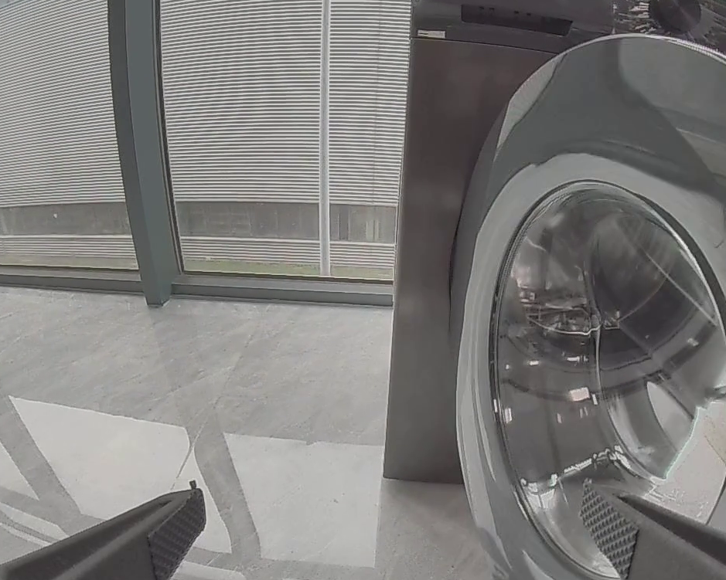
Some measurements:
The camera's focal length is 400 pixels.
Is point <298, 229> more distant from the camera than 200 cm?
no
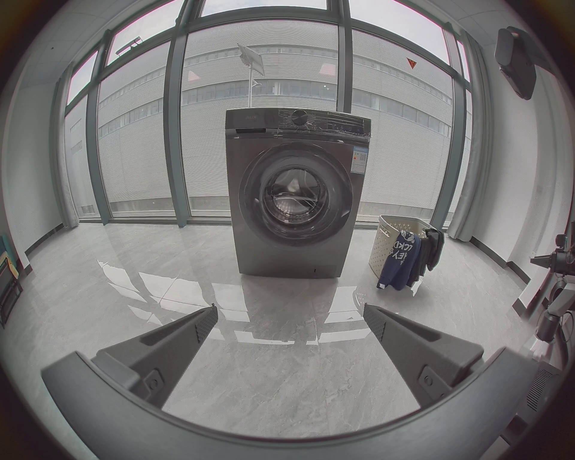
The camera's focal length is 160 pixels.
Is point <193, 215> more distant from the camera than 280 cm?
no
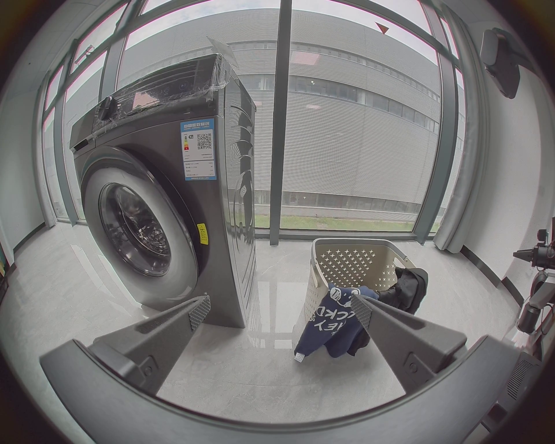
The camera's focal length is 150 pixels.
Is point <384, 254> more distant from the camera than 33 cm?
yes
